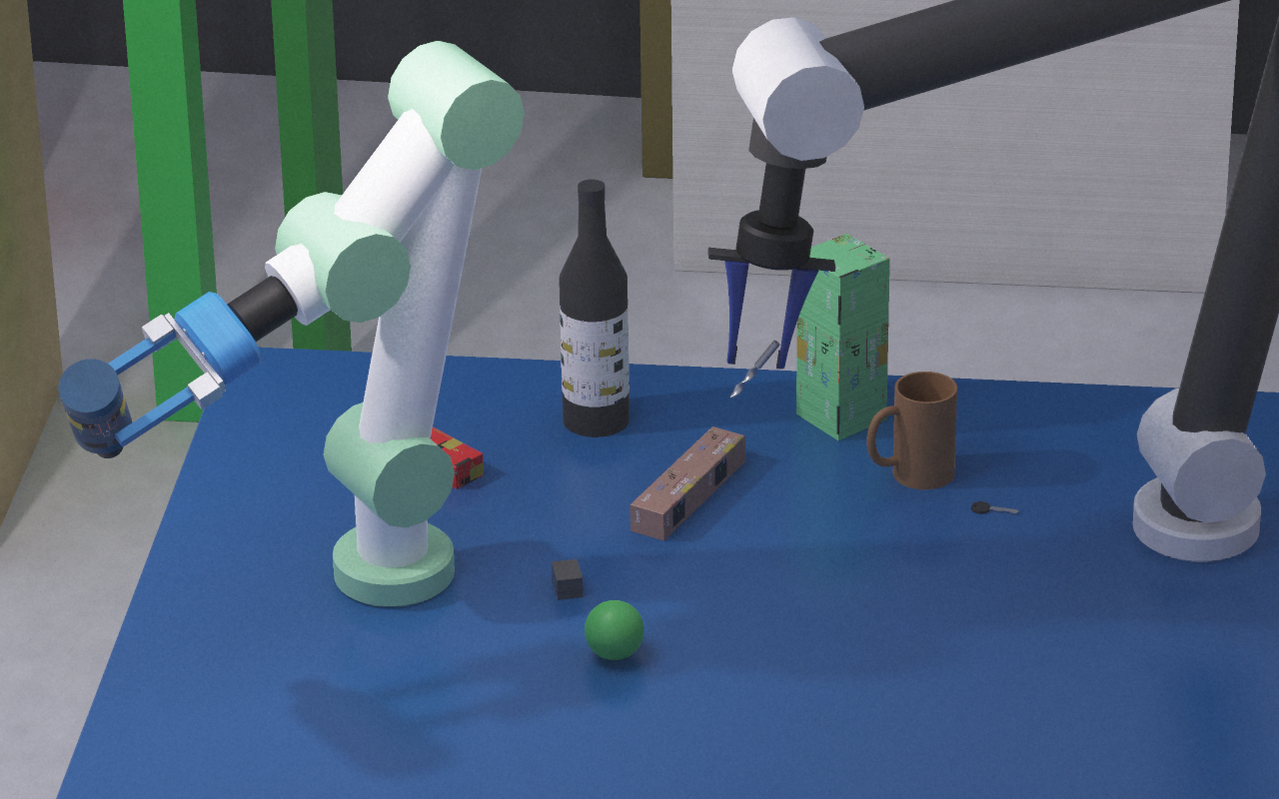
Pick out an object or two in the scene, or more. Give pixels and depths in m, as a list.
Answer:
- key (986, 508): 4.670 m
- bottle (94, 405): 4.202 m

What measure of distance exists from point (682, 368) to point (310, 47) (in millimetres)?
1271

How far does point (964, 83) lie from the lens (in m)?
6.545

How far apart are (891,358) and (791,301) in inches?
86.66

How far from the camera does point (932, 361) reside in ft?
21.406

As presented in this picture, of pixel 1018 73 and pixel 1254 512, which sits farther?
pixel 1018 73

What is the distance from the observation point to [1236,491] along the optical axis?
4.551 m

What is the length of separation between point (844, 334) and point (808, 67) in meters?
0.607

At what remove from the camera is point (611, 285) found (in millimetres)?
4724

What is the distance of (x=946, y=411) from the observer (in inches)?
183.81

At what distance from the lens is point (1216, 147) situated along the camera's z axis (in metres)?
6.555

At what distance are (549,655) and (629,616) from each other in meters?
0.101

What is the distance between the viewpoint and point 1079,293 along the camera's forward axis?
6698 mm

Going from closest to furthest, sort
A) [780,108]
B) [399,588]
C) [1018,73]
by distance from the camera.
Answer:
[780,108]
[399,588]
[1018,73]

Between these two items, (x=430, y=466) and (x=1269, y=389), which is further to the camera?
(x=1269, y=389)

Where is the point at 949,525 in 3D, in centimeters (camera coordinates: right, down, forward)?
(33.7, 13.7, 464.8)

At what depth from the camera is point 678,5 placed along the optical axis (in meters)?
6.530

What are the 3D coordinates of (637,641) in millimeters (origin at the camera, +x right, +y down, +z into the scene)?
(-3, 250, 4411)
